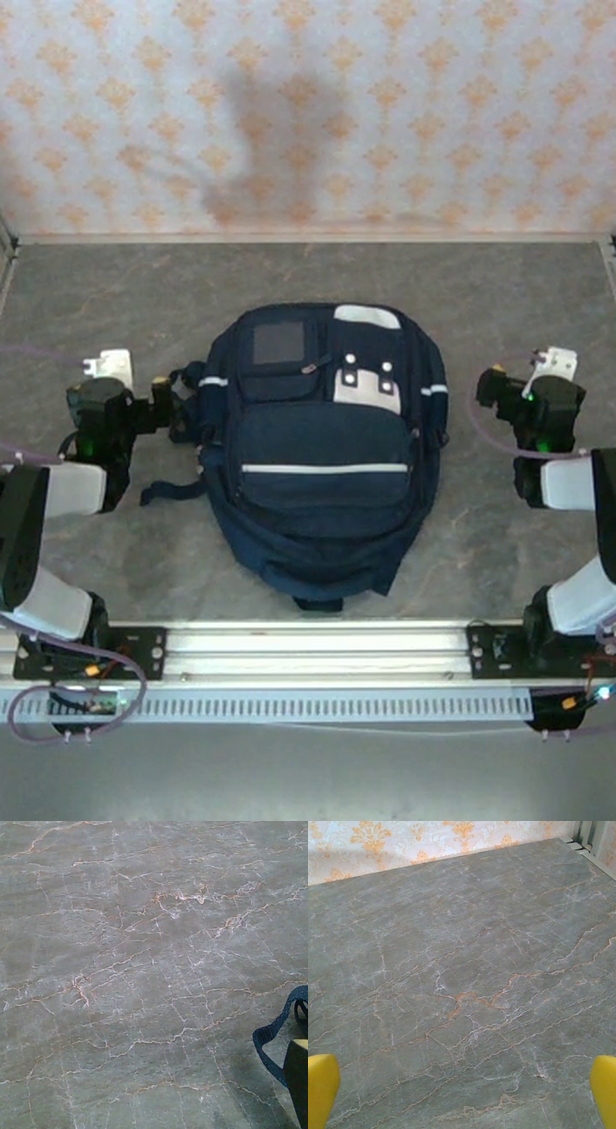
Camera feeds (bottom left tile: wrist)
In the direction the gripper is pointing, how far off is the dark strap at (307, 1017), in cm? 6.1cm.
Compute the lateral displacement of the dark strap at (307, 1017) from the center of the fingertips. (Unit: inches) 3.7in to the right.
